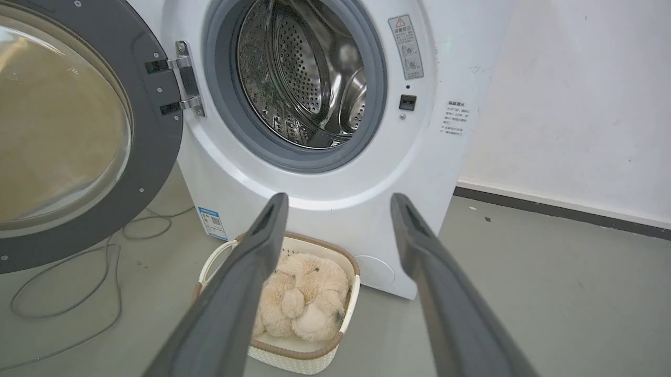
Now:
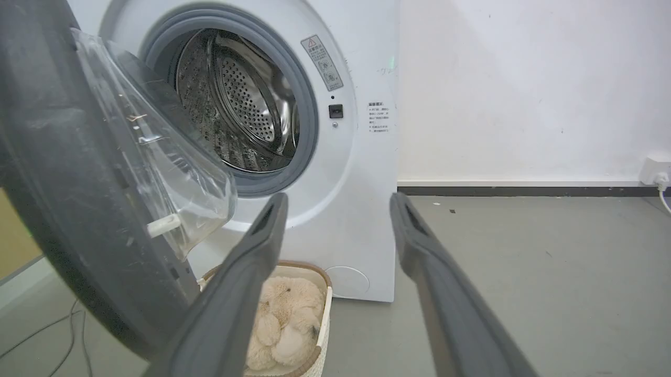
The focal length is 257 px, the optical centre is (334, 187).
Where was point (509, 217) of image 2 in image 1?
[546, 237]
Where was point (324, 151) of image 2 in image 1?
[383, 141]
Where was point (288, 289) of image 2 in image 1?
[317, 268]
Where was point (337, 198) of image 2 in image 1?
[385, 192]
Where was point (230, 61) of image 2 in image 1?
[290, 22]
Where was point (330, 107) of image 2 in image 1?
[402, 96]
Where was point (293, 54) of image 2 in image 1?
[376, 32]
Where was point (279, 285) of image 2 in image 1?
[308, 263]
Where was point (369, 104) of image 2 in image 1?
[448, 103]
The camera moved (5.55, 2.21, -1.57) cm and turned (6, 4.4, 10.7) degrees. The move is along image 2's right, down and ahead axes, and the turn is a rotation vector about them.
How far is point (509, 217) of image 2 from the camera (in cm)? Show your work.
Same point in image 1: (546, 237)
Lens distortion: too large to triangulate
Depth ≈ 86.6 cm
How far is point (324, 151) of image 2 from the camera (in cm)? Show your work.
Same point in image 1: (383, 141)
Lens distortion: small
With the camera's turn undone = (383, 141) rotated by (-6, -4.4, -10.7) degrees = (356, 162)
Shift in x = 356 - 324 = 32 px
Pixels from centre = 356 - 334 = 22 px
Depth = (focal length × move right - pixels from centre × move ahead) / shift = (257 × 5.55 - 22 × (-1.57)) / 32 = (1426.35 - (-34.54)) / 32 = 1460.89 / 32 = 45.7 cm
